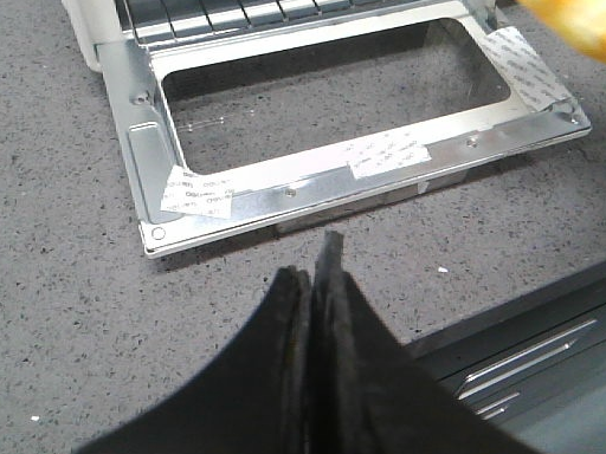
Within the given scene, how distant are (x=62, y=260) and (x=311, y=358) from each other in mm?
271

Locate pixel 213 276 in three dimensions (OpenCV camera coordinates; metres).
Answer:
(-0.051, 0.028, 0.337)

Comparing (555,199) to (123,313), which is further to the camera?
(555,199)

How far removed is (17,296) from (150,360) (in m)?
0.085

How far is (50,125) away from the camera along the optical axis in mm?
395

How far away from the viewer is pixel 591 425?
1004 mm

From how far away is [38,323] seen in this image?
1.048ft

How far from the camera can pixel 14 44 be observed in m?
0.438

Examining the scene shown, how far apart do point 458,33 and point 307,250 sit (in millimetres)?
206

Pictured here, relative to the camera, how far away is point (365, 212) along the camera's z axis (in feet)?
1.198

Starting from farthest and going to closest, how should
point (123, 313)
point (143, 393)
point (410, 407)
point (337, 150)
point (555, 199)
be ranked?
point (555, 199) → point (337, 150) → point (123, 313) → point (143, 393) → point (410, 407)

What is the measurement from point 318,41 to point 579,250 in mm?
217

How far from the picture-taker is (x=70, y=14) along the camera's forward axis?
0.355 m

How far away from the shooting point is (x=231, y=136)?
39.5 centimetres

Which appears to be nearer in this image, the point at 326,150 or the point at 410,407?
the point at 410,407

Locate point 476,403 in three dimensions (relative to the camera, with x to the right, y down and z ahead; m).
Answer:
(0.199, 0.202, 0.684)

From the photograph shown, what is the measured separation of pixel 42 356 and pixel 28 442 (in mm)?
42

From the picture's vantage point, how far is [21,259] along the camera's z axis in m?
0.340

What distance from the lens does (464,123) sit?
36.2 centimetres

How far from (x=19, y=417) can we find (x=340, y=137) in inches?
9.67

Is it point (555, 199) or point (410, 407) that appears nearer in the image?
point (410, 407)

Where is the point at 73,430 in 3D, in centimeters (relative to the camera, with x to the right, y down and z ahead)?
(-10.9, 9.7, 29.1)

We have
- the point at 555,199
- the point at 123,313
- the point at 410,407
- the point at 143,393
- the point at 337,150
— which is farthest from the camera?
the point at 555,199
